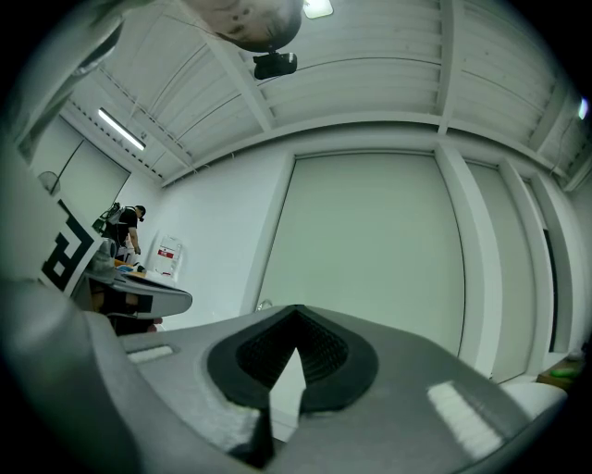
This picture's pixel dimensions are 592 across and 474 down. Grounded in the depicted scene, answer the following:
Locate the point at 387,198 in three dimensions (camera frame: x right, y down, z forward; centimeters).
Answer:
(70.6, -29.5, 94.7)

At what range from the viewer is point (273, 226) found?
1177 mm

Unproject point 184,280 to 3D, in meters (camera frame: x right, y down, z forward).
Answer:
(-1.125, 0.448, 1.179)

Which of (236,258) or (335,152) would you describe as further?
(335,152)

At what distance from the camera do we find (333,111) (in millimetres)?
1107

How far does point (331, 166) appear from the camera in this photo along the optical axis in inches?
49.34

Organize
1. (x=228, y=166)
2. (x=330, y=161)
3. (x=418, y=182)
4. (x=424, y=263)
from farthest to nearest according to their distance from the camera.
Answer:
(x=228, y=166), (x=330, y=161), (x=418, y=182), (x=424, y=263)

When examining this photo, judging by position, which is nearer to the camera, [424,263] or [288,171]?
[424,263]

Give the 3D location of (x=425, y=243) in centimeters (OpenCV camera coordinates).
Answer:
(86.6, 4.7, 73.9)

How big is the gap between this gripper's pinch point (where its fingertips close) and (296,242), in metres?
0.96

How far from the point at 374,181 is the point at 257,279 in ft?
4.00

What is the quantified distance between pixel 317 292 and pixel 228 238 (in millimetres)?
845

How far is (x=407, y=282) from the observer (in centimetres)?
70.3

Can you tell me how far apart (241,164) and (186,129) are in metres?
1.19

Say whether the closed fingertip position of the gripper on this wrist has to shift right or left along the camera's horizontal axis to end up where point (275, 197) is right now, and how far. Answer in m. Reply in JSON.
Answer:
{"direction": "left", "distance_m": 0.166}

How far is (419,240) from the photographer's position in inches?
29.96

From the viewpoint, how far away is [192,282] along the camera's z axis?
112.3 centimetres

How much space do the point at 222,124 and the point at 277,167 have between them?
1.11 metres

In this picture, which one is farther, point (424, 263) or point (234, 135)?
point (234, 135)

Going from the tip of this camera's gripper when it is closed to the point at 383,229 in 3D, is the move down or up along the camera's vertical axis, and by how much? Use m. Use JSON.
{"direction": "up", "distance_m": 0.107}

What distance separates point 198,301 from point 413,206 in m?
1.89

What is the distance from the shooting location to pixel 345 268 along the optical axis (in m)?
0.87

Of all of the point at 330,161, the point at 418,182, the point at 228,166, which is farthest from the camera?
the point at 228,166

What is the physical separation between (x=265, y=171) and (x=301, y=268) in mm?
1009

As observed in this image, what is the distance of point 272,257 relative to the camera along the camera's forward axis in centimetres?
109.2

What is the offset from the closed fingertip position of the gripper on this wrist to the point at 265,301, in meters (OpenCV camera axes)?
(-0.146, 0.286, 0.587)

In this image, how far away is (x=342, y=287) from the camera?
2.732 feet
